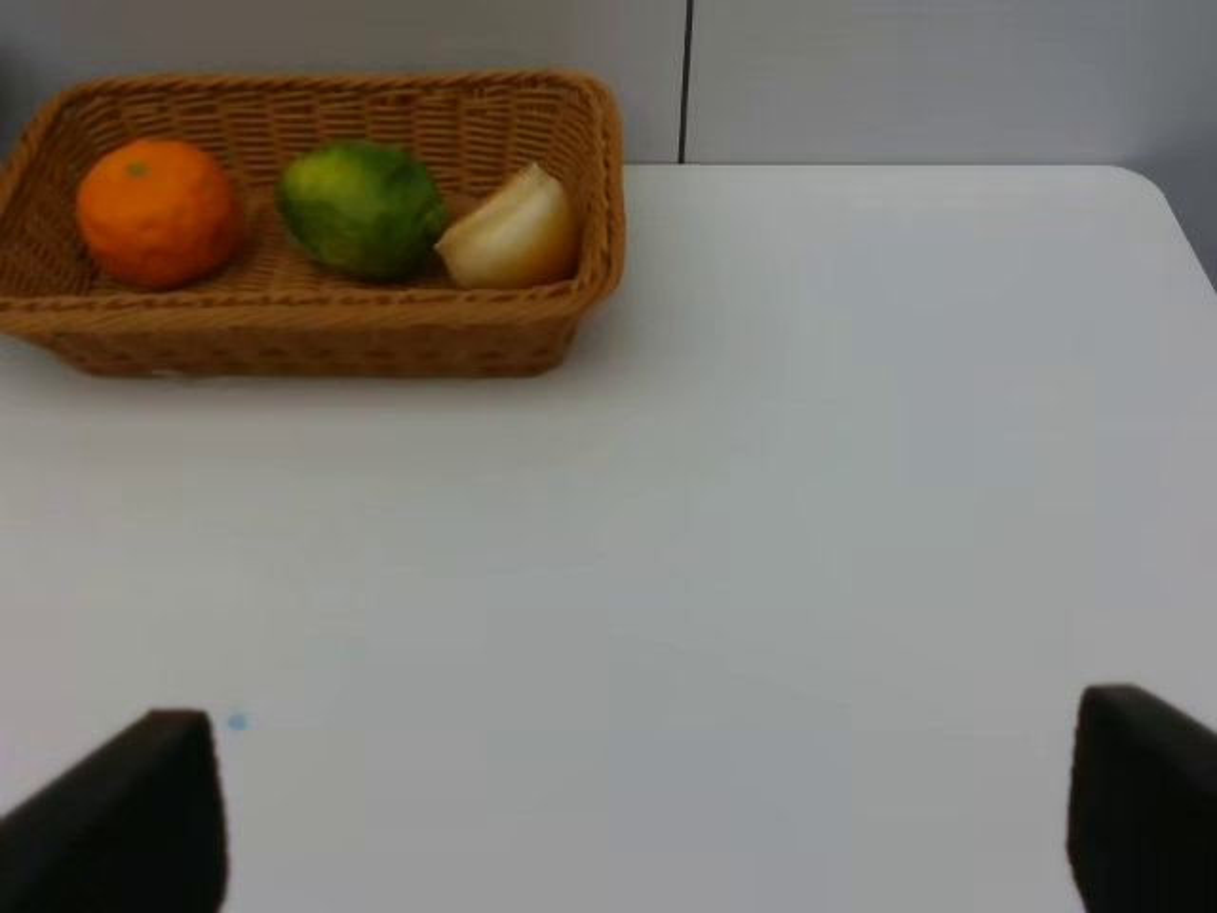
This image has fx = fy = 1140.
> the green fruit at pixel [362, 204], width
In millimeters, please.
Somewhere near 75 mm.
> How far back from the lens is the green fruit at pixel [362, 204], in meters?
About 0.535 m from the camera.
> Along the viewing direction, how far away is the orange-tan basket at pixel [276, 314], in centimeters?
The orange-tan basket at pixel [276, 314] sits about 48.1 cm away.
